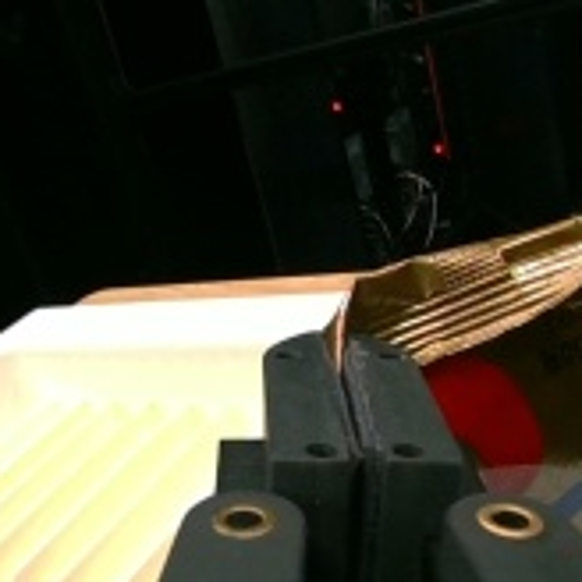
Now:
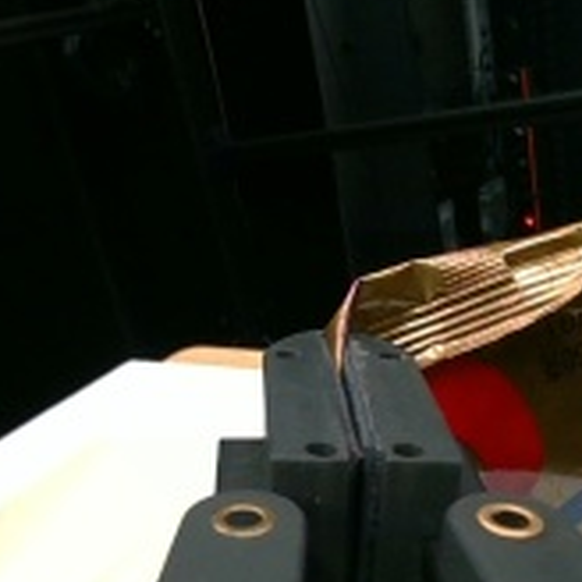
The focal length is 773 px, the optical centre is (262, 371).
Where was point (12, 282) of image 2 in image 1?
out of view
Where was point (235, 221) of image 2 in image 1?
[144, 172]
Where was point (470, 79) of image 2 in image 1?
[366, 10]
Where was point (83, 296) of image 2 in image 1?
out of view
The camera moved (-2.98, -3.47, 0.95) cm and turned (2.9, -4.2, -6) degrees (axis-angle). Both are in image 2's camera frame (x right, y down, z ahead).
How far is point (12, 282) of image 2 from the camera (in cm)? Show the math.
In image 1: out of view, so can't triangulate
Depth ≈ 136.2 cm
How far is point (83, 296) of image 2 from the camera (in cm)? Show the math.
In image 1: out of view, so can't triangulate
Depth ≈ 147.1 cm
